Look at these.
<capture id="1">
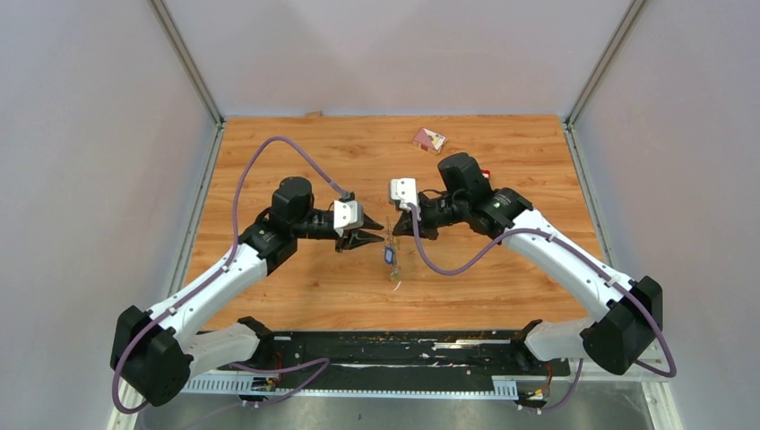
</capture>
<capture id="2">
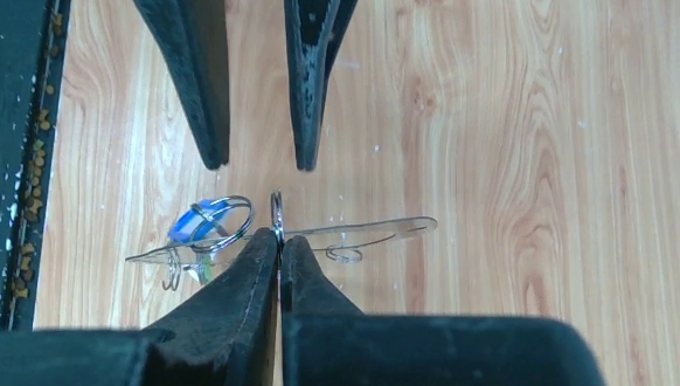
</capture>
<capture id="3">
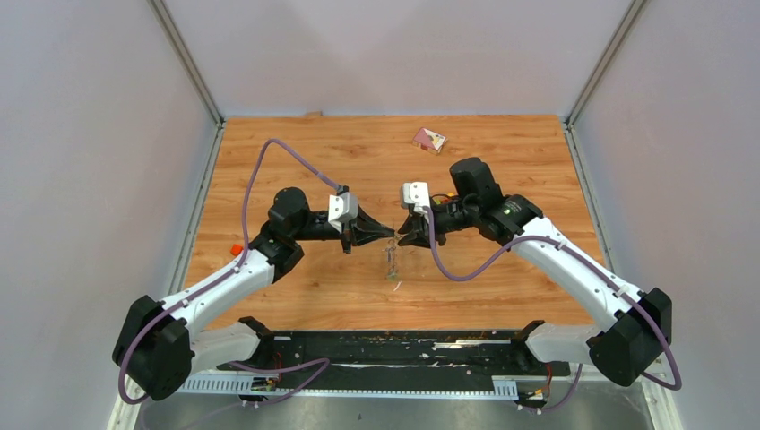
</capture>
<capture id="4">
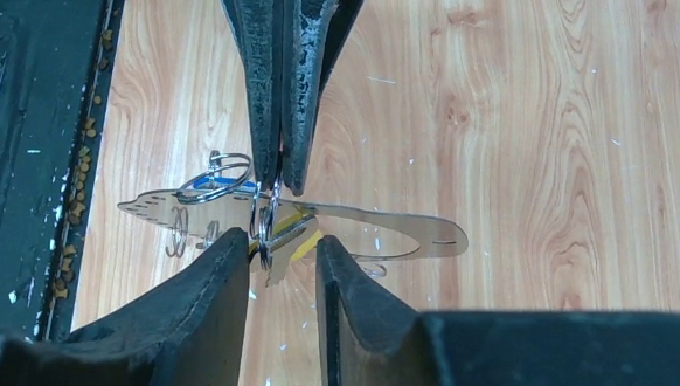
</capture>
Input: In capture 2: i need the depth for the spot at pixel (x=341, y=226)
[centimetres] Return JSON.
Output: {"answer_cm": 37.3}
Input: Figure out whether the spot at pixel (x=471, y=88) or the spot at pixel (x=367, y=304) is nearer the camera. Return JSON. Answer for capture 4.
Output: {"answer": "spot at pixel (x=367, y=304)"}
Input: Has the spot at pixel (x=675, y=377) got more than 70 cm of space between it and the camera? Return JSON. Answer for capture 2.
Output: {"answer": false}
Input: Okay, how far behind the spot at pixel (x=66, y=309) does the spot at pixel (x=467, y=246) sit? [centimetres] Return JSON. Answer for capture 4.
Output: {"answer_cm": 5.1}
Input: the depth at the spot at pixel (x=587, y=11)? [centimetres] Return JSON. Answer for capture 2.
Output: {"answer_cm": 44.4}
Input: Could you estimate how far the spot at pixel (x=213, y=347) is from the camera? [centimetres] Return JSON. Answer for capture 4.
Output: {"answer_cm": 9.9}
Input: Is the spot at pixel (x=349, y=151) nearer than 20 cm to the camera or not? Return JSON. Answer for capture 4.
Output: {"answer": false}
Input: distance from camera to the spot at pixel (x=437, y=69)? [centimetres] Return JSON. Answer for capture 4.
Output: {"answer_cm": 41.7}
